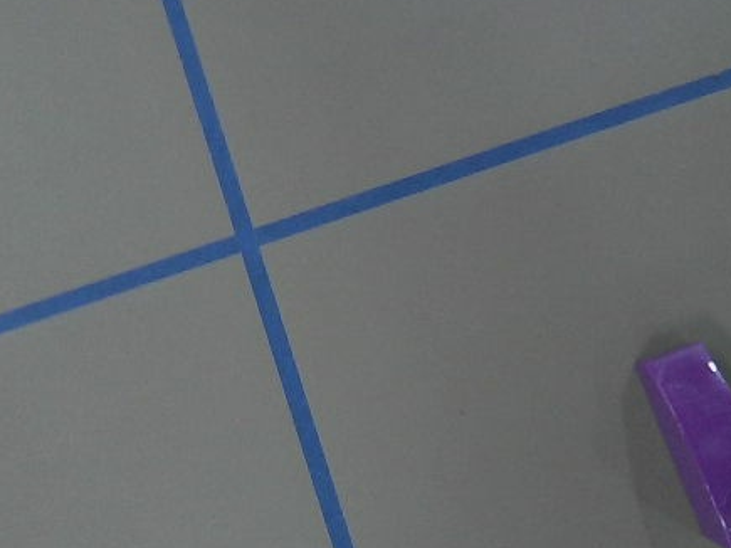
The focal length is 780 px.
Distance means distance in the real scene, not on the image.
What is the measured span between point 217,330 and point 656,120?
260 millimetres

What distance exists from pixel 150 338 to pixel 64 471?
0.263ft

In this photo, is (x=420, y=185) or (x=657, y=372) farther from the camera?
(x=420, y=185)

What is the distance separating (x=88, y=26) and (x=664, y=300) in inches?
13.56

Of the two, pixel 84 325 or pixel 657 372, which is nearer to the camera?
pixel 657 372

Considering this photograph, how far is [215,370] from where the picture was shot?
414mm

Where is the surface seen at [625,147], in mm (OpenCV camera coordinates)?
(140, -68, 413)

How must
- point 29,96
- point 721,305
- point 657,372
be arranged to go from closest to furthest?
point 657,372 → point 721,305 → point 29,96

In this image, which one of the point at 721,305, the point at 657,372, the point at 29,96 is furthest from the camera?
the point at 29,96

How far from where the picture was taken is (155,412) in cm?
41.4

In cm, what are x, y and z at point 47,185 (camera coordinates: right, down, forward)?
(-16.9, -4.7, 43.0)

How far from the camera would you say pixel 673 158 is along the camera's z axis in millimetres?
411

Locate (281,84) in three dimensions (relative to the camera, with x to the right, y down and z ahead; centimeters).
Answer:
(-4.5, -10.2, 42.8)

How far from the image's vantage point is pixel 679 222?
0.408m

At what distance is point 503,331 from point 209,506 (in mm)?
177

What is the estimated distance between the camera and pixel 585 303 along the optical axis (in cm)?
40.7

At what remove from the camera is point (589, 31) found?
42.1 cm

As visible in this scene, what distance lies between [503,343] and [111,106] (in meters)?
0.246

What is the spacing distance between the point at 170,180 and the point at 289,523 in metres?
0.191

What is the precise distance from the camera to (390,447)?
0.405 meters

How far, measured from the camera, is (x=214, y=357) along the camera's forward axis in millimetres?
415

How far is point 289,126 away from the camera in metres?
0.425

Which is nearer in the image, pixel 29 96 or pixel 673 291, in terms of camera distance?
pixel 673 291
